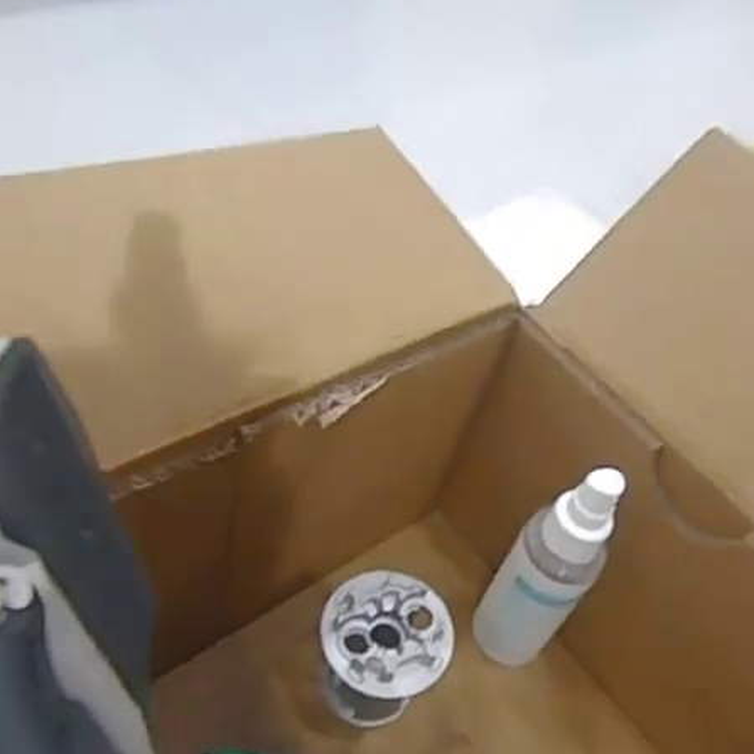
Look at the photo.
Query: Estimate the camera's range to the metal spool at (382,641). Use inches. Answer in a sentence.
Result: The metal spool at (382,641) sits 13.9 inches from the camera.
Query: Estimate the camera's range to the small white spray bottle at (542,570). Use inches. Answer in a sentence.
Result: The small white spray bottle at (542,570) sits 13.9 inches from the camera.
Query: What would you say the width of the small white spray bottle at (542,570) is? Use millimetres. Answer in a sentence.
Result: Measured across, the small white spray bottle at (542,570) comes to 38 millimetres.
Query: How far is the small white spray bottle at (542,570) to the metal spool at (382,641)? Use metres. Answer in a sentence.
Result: In the real scene, the small white spray bottle at (542,570) and the metal spool at (382,641) are separated by 0.077 metres, point to point.
